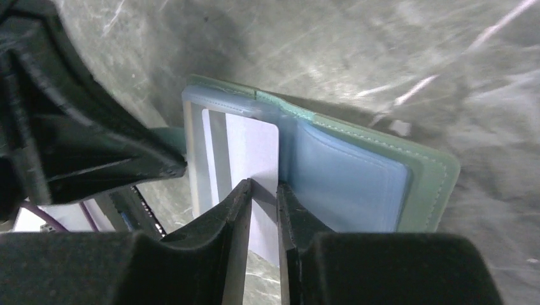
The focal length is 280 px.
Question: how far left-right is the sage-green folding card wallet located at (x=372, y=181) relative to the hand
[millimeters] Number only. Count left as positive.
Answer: -49

